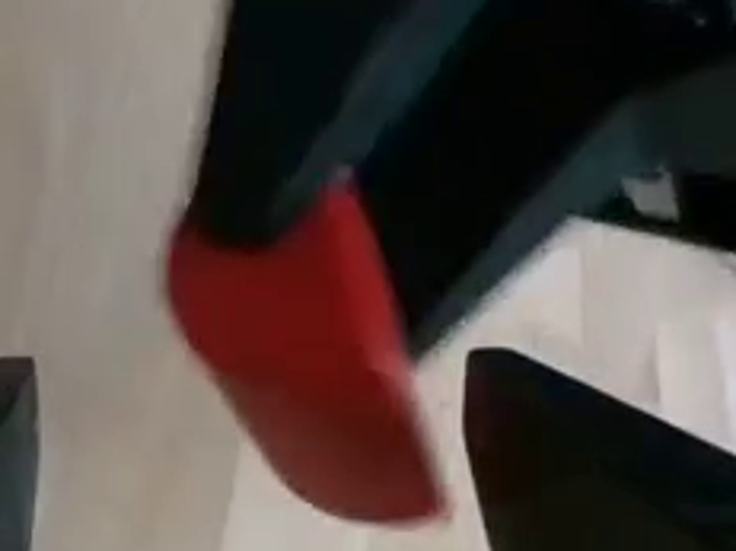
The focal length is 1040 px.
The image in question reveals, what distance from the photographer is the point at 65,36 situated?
0.263 meters

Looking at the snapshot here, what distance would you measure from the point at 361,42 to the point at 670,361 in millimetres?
361

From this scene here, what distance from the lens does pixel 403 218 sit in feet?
0.477

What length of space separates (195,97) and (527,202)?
170 mm

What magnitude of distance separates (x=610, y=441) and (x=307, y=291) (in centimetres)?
3.1

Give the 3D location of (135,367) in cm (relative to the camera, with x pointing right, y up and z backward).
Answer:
(-5.6, -2.2, -24.6)

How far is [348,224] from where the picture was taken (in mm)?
111

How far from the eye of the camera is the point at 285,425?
11.1cm

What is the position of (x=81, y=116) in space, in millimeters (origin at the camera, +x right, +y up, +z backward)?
(-74, 41, -258)

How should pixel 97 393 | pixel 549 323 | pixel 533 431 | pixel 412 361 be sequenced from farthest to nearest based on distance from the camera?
1. pixel 549 323
2. pixel 97 393
3. pixel 412 361
4. pixel 533 431

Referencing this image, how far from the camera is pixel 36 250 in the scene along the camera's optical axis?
0.235 meters

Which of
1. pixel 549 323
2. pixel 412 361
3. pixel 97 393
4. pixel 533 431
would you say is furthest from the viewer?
pixel 549 323

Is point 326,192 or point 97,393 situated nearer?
point 326,192

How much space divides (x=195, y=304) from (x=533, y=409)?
3.6cm

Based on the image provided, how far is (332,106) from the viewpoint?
108 millimetres

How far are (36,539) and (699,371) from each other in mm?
320

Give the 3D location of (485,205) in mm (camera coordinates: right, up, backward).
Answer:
(15, 10, -145)

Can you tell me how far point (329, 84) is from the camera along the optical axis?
0.109m

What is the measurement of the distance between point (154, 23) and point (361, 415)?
21.3 cm

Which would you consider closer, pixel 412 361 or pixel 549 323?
pixel 412 361

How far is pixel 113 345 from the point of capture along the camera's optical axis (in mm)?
242

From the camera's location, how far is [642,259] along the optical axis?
0.460 meters

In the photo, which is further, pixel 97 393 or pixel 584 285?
pixel 584 285
